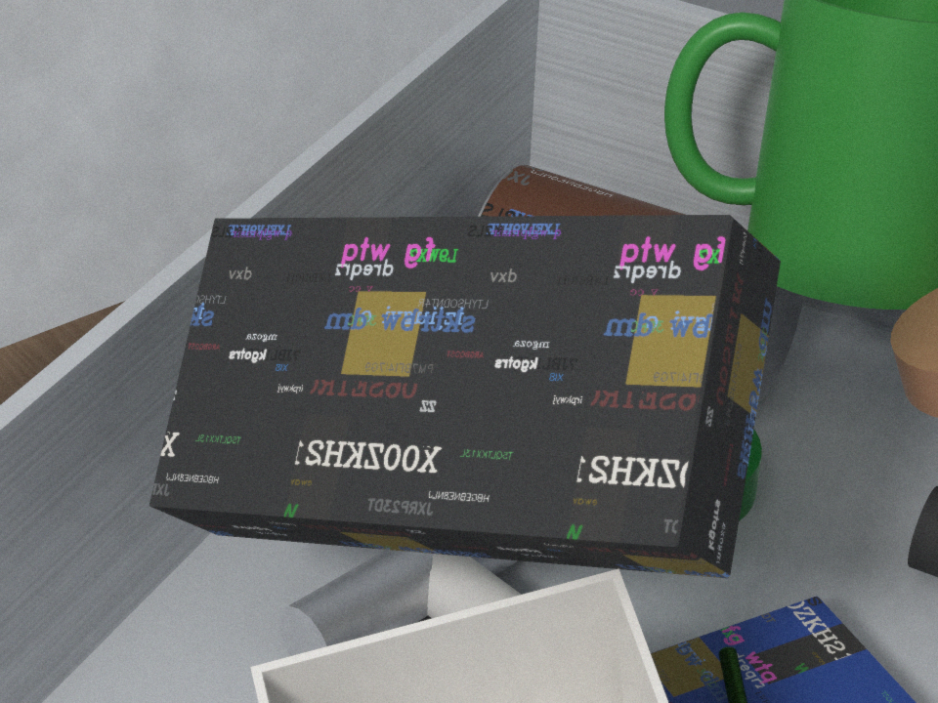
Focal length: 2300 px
Determine the physical width of the box. Roughly is fine.
Answer: 10 centimetres.
Of the two, the mug and the box, which is closest to the camera?
Answer: The box.
If I drew a straight line from the box at 475,387 to the mug at 833,145, how long would it be? Roughly is fine.
Answer: 21 centimetres.
